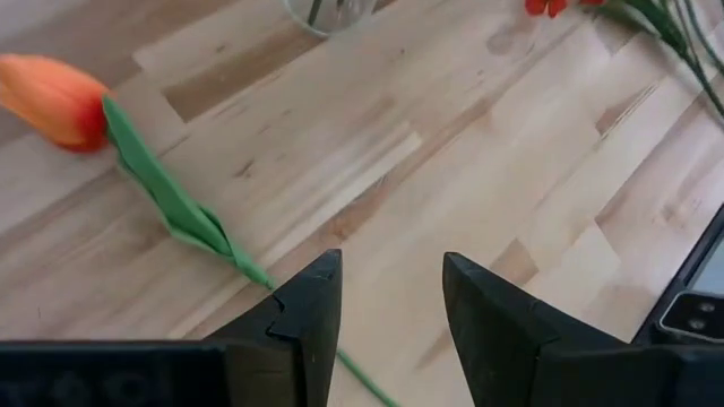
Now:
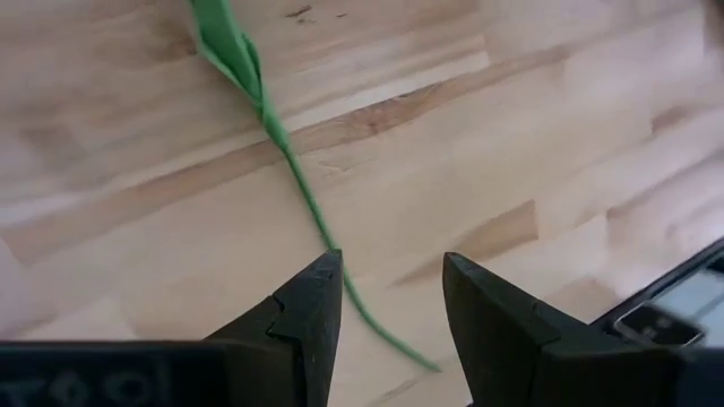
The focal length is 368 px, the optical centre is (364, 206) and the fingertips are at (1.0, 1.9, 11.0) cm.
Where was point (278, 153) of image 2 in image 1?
[263, 289]
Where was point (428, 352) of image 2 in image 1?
out of view
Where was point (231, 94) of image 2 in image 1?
[205, 257]
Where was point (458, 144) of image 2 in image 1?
[425, 216]
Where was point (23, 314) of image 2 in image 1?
out of view
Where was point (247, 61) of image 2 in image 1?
[209, 226]
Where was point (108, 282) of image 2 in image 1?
out of view
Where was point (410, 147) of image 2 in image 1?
[381, 238]
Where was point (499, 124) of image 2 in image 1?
[454, 185]
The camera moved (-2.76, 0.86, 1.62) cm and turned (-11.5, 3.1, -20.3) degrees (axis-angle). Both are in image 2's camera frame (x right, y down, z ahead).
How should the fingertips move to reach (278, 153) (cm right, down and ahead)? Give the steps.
Match in image 1: (263, 289)
Lens distortion: small
Corrected for the turn = (263, 289) rotated by (11.5, -3.1, 20.3) degrees = (233, 173)
Disparity in x = 233 - 278 = -45 px
Pixels from centre = 233 - 364 = -131 px
Depth = (focal length × move right - pixels from centre × move ahead) / disparity = (368 × (-2.76) - (-131) × 1.62) / (-45) = (-1015.68 - (-212.22)) / (-45) = -803.46 / (-45) = 17.9 cm
Right of the camera = (x - centre x) × depth / focal length = (278 - 364) × 17.9 / 368 = -4.2 cm
Down from the camera = (y - centre y) × depth / focal length = (153 - 206) × 17.9 / 368 = -2.6 cm
From the fingertips = (right, down, depth) - fingertips = (-4.2, -2.6, 17.9) - (1.0, 1.9, 11.0) = (-5.2, -4.5, 6.9) cm
Would closing now pinch that exact spot? no
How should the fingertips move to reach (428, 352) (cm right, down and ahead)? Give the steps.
Match in image 1: out of view, so can't triangulate
Estimated depth ≈ 24.8 cm
Right of the camera = (x - centre x) × depth / focal length = (428 - 364) × 24.8 / 368 = 4.3 cm
Down from the camera = (y - centre y) × depth / focal length = (352 - 206) × 24.8 / 368 = 9.8 cm
From the fingertips = (right, down, depth) - fingertips = (4.3, 9.8, 24.8) - (1.0, 1.9, 11.0) = (3.3, 7.9, 13.8) cm
Would closing now pinch that exact spot? no
